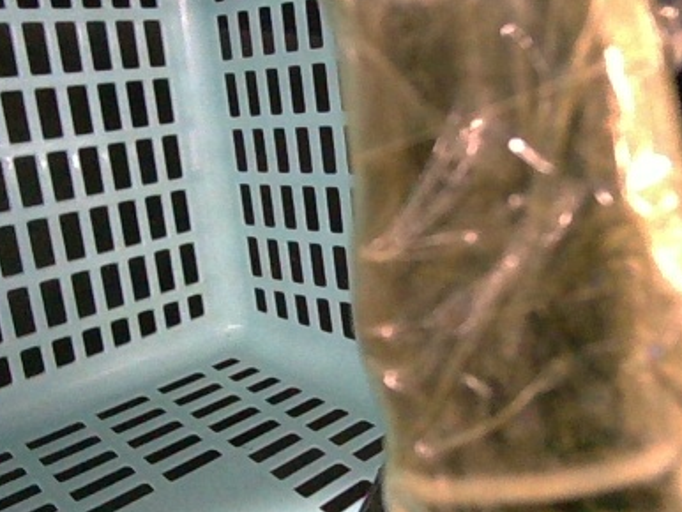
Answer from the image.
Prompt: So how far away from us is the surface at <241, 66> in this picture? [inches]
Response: 12.6 in

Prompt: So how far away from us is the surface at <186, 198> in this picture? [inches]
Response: 13.6 in

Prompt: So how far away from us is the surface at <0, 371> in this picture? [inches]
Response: 12.2 in

